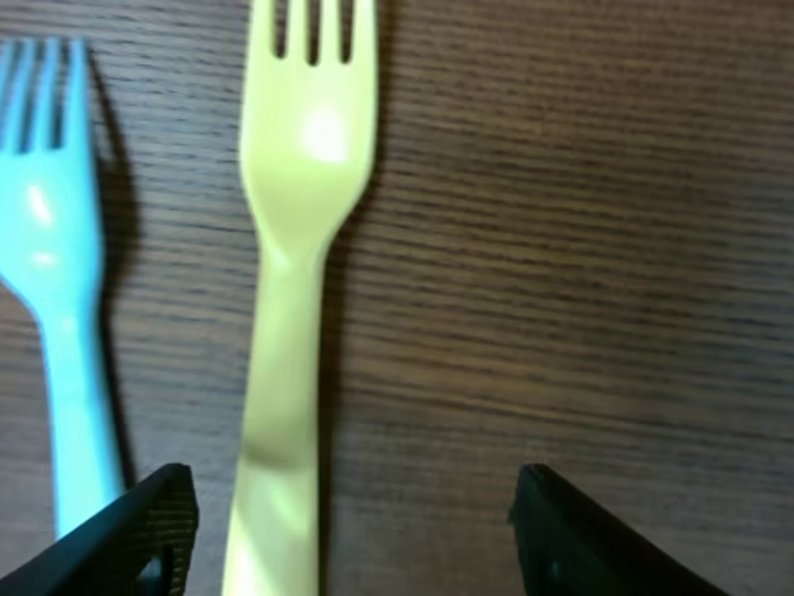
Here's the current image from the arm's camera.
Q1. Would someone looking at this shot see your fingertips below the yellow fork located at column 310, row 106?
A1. yes

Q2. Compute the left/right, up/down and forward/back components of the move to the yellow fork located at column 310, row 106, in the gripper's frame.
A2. 0.8 cm left, 6.0 cm up, 3.7 cm forward

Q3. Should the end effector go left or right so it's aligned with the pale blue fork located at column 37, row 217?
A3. left

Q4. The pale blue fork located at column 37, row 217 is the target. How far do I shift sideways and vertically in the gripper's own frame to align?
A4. 6.2 cm left, 4.1 cm up

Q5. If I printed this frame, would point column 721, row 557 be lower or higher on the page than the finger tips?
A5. lower

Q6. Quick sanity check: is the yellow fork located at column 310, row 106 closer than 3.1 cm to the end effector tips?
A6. no

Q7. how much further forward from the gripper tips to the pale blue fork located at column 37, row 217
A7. 3.0 cm

